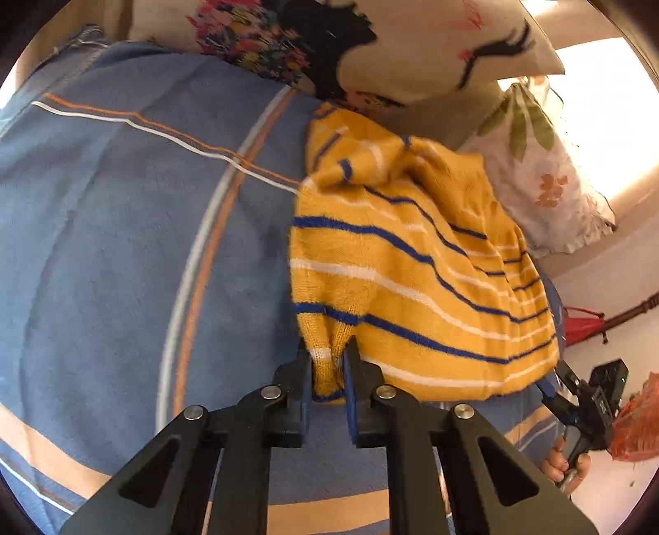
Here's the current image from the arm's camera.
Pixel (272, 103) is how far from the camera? 184mm from the camera.
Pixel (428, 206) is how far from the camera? 174mm from the camera.
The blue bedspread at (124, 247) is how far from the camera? 95mm from the camera.
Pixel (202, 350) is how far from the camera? 102mm from the camera.
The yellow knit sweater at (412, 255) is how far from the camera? 133mm from the camera.
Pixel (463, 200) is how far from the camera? 197mm from the camera.
